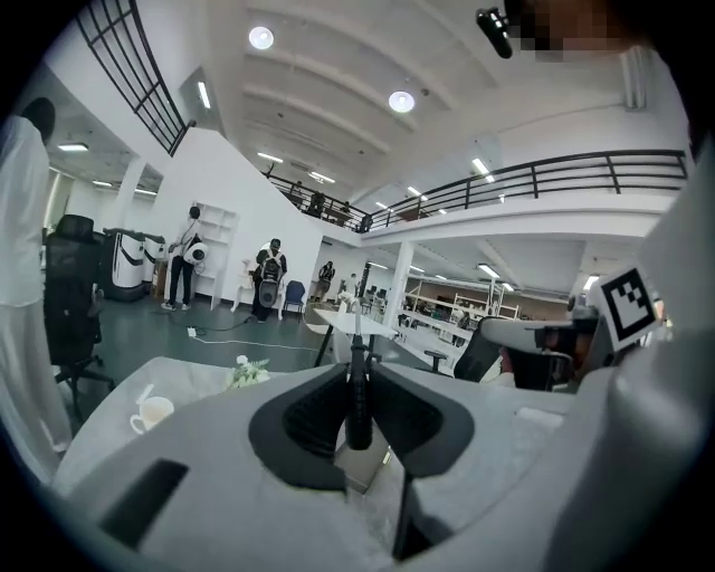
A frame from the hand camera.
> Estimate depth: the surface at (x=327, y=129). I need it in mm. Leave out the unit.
4753
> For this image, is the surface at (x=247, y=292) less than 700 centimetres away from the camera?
Yes
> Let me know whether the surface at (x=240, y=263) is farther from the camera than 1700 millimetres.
Yes
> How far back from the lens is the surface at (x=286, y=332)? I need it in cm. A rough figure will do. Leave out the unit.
274
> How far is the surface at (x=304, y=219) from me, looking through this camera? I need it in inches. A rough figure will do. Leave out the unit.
144
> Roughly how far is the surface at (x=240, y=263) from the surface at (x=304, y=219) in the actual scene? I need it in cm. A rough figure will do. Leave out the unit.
169
